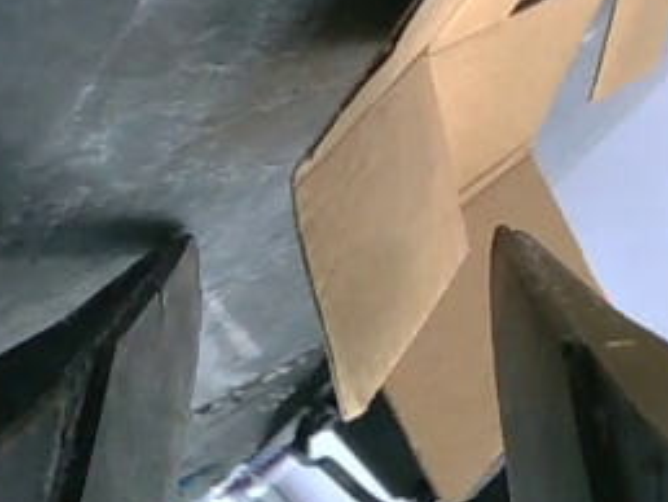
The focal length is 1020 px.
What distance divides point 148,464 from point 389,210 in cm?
5.3

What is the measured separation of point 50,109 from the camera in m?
0.09

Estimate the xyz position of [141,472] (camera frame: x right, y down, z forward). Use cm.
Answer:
(-2.1, 2.4, 11.4)

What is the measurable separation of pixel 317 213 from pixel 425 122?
0.04 m

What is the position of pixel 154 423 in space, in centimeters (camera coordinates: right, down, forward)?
(-2.1, 1.9, 12.0)

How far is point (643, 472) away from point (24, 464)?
44 millimetres

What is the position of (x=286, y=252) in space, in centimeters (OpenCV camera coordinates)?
(-1.0, 0.0, 21.6)

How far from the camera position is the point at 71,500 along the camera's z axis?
86 mm

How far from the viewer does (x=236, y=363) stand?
0.28 meters

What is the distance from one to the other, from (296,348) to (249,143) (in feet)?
0.71

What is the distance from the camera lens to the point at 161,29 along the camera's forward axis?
0.303 feet

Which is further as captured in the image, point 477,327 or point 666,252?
point 666,252

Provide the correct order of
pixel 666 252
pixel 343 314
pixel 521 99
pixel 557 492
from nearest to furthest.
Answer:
pixel 557 492
pixel 343 314
pixel 521 99
pixel 666 252

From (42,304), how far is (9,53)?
57mm

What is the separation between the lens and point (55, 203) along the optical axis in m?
0.11

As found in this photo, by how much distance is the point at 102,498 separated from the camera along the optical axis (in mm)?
96

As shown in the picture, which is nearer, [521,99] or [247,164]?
[247,164]

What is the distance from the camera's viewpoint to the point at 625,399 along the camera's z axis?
0.284ft

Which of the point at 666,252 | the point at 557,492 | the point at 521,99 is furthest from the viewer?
the point at 666,252

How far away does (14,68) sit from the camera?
0.259ft

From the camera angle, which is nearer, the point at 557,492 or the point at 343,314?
the point at 557,492

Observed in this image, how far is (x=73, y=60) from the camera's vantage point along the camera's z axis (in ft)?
0.28

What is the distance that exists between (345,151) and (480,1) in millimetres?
43
